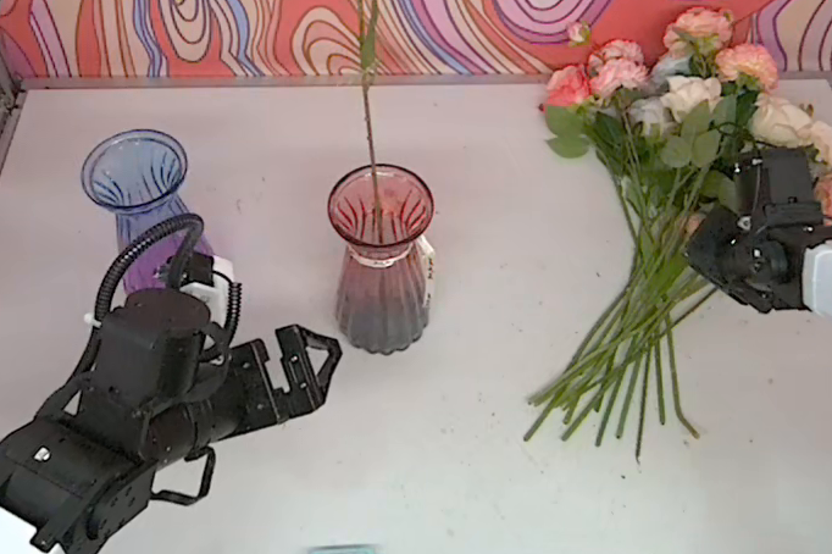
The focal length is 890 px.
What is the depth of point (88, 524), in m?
0.520
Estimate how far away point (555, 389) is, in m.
0.932
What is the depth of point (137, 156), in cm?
89.0
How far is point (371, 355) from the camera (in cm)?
95.8
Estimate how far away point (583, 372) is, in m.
0.942
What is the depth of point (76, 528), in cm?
50.9
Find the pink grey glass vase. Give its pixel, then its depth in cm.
(381, 212), 89.3 cm
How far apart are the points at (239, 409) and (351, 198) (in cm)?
25.4
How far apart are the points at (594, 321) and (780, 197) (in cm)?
28.9
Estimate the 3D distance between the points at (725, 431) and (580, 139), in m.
0.410
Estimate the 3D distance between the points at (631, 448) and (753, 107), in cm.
43.3
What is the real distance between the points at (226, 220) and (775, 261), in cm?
64.2
